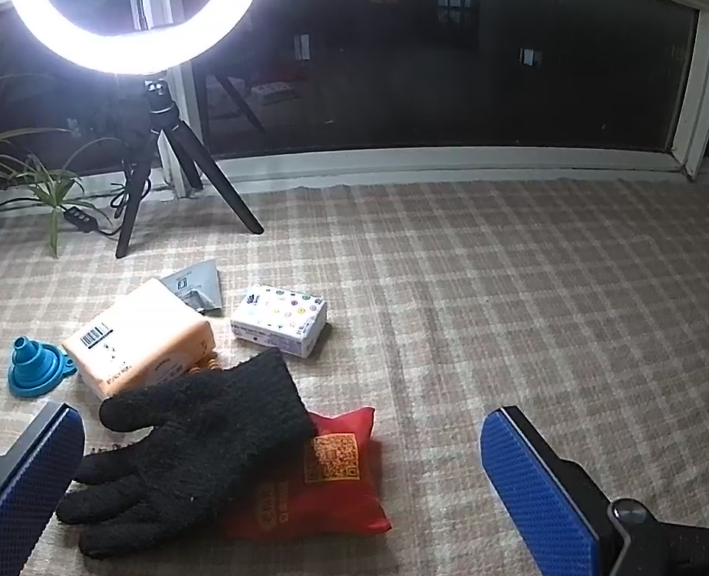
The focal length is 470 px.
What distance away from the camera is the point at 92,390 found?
13.55 inches

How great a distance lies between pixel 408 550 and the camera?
0.283 m

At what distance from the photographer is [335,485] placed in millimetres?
276

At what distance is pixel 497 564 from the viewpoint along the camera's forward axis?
274 mm

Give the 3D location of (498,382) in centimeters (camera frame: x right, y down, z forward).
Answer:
(12.6, 8.1, 39.3)

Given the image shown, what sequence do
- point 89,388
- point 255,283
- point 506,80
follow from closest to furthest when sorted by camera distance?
1. point 89,388
2. point 255,283
3. point 506,80

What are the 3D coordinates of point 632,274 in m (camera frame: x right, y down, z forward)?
(0.342, -0.013, 0.507)

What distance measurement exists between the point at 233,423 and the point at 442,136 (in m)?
0.540

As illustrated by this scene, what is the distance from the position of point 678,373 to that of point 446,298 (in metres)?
0.264

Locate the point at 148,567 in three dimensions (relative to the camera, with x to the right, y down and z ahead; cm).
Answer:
(-13.1, 19.2, 25.8)

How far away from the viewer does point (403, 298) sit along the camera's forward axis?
0.471 m

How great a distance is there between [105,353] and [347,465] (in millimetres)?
212

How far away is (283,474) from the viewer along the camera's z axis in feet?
0.911

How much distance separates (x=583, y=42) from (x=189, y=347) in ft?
2.254

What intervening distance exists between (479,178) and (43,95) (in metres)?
0.640

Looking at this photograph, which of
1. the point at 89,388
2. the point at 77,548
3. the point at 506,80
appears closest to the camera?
the point at 77,548

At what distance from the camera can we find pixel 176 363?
366 mm

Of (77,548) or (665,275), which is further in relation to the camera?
(665,275)

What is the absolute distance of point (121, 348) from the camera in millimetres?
349

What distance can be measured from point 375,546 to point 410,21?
0.591 metres

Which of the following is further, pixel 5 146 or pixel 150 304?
pixel 5 146

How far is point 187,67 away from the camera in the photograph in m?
0.535

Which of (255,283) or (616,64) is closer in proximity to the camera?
(255,283)
